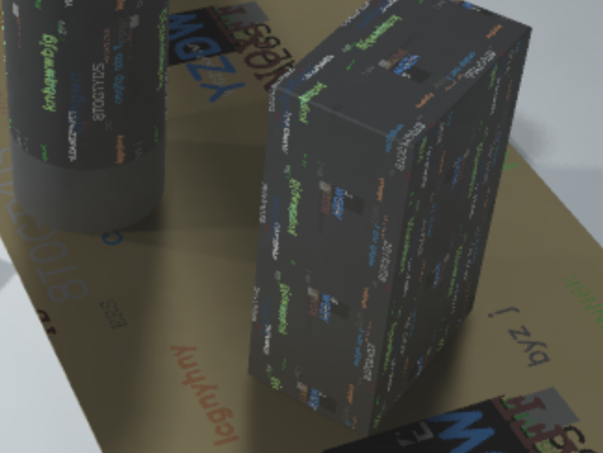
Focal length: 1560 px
Prompt: distance camera the box seen at (381,197)
In inches, please. Reply in plain English.
Response: I'd estimate 22.9 inches.

Prompt: By what amount is the surface at (21,56) deeper than the surface at (303,147)? In inches, please. Reply in plain English.
Response: That's about 3.9 inches.

Prompt: Range to the surface at (262,320)? In inches, please. Reply in plain English.
Response: About 26.0 inches from the camera.

Prompt: From where this photo was taken, how far away is the surface at (366,260)? In inches, please. Reply in plain English.
Response: It's roughly 23.8 inches from the lens.

Prompt: Who is nearer to the camera, the surface at (253,275) or the surface at (397,62)? Reply in plain English.
Response: The surface at (397,62) is closer to the camera.

Prompt: How far away does the surface at (34,12) sit from the point where this was shot? In inches, please. Reply in plain English.
Response: The depth is 26.3 inches.

Prompt: what's the real distance the box seen at (381,197) to the surface at (34,12)
In inches, please. Reply in plain English.
Response: I get 7.4 inches.

